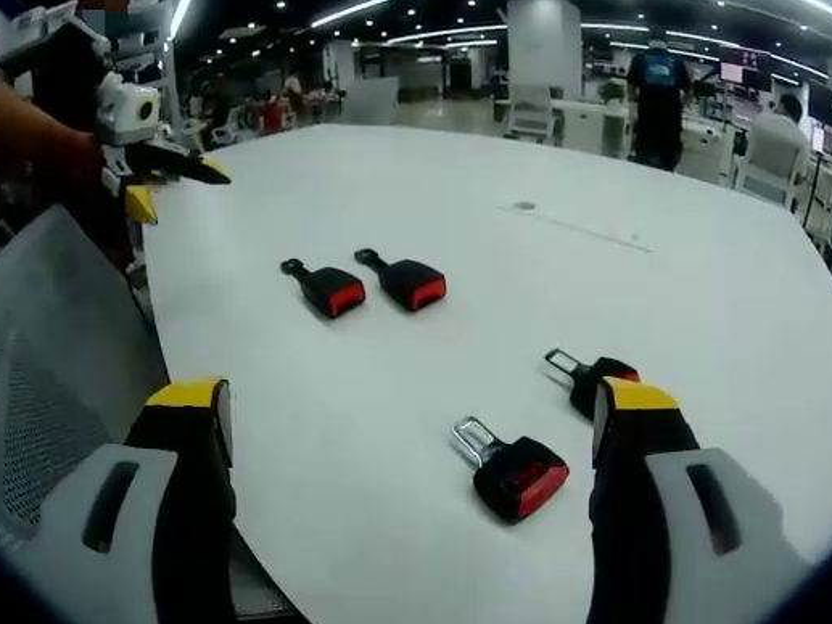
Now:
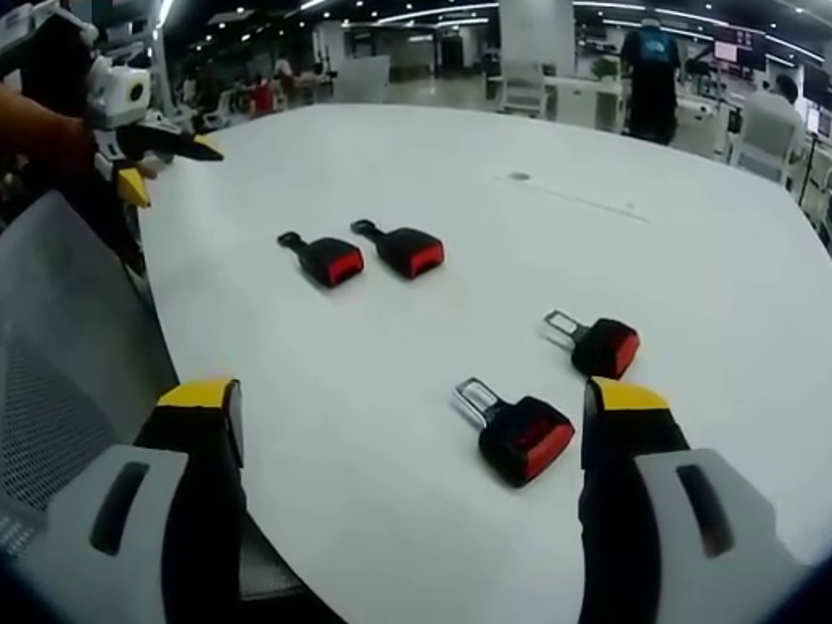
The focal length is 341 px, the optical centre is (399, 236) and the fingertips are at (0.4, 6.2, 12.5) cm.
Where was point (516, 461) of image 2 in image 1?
[509, 500]
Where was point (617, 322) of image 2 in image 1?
[617, 361]
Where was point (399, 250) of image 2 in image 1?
[402, 282]
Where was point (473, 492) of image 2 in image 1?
[467, 527]
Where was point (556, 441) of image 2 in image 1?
[549, 482]
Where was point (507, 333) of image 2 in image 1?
[507, 371]
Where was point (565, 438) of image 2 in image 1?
[559, 479]
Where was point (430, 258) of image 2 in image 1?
[432, 292]
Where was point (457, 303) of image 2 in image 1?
[457, 337]
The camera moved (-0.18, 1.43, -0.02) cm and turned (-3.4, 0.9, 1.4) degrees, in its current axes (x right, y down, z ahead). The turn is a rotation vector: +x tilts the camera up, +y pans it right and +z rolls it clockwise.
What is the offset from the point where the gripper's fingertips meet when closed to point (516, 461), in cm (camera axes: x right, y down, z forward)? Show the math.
In image 1: (509, 500)
Lens distortion: too large to triangulate
Depth by eye ≈ 16.4 cm
Right of the camera ≈ 7.0 cm
Down from the camera ≈ 13.6 cm
From the fingertips = (right, down, depth) - fingertips = (7.0, 13.6, 16.4) - (0.4, 6.2, 12.5) = (6.6, 7.4, 3.9) cm
Would the fingertips close on that exact spot? no
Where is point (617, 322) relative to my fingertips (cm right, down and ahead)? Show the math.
In image 1: (617, 361)
Lens distortion: too large to triangulate
Depth by eye ≈ 24.4 cm
Right of the camera ≈ 18.8 cm
Down from the camera ≈ 7.4 cm
From the fingertips = (right, down, depth) - fingertips = (18.8, 7.4, 24.4) - (0.4, 6.2, 12.5) = (18.4, 1.2, 11.9) cm
Would the fingertips close on that exact spot? no
